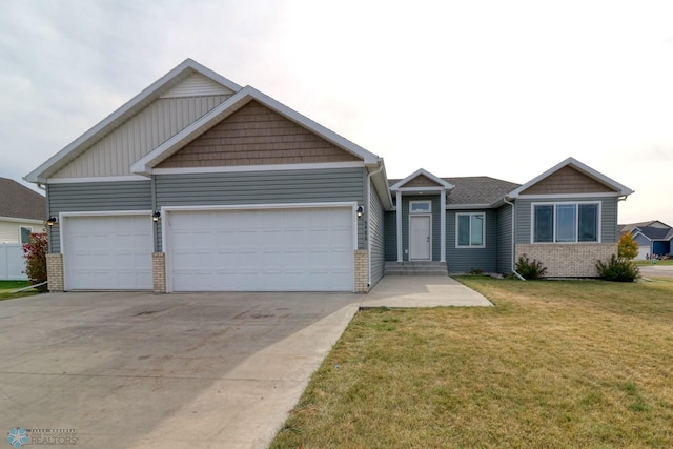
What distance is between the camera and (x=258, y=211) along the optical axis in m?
8.59

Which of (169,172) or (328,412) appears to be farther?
(169,172)

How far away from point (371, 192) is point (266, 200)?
3107 millimetres

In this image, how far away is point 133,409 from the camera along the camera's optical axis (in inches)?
108

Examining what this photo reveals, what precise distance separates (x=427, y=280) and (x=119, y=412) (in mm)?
9778

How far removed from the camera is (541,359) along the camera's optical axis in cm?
367

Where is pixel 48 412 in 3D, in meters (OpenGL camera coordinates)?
(-2.48, -1.62, -2.71)

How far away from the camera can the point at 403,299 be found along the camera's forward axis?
7355 millimetres

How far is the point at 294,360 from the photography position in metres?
3.79

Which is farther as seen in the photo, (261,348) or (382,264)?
(382,264)

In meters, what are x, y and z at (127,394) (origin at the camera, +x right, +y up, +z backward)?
(-2.00, -1.63, -3.02)

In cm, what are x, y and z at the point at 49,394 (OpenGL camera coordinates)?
(-276, -164, -304)

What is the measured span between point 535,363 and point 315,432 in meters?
2.70

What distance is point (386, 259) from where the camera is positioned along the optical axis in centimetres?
1463

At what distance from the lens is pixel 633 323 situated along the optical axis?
17.3 ft

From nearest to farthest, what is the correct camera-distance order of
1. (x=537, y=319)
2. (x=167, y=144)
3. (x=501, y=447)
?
(x=501, y=447)
(x=537, y=319)
(x=167, y=144)

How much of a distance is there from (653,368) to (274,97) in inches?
330

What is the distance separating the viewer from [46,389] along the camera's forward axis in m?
3.14

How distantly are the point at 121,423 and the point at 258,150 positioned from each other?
683 cm

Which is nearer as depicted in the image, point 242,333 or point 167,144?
point 242,333

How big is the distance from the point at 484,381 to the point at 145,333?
4899mm

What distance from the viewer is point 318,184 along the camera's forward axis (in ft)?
27.2

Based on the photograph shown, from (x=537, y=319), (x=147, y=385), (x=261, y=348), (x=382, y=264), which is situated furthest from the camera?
(x=382, y=264)
